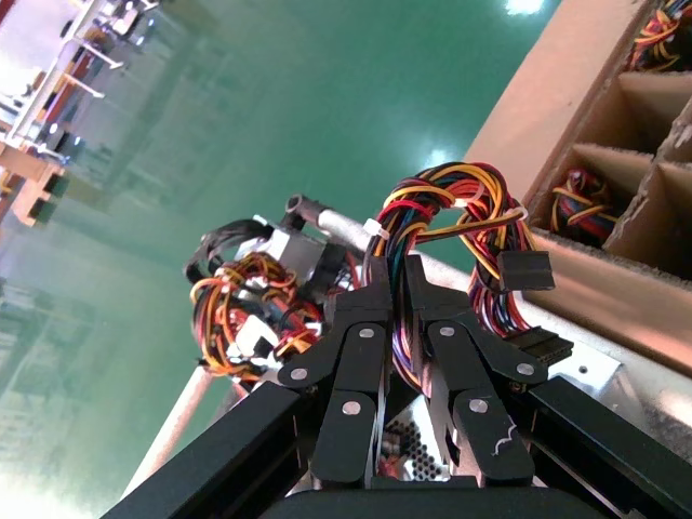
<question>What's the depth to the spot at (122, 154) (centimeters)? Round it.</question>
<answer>393 centimeters</answer>
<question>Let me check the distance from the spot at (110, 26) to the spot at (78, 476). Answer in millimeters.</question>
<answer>4566 millimeters</answer>
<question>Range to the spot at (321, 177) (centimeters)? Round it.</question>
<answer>233 centimeters</answer>
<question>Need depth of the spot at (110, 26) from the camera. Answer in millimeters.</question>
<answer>5161 millimeters</answer>
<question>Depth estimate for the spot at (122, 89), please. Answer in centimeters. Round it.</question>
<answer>453 centimeters</answer>
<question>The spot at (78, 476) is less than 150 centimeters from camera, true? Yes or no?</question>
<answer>no</answer>
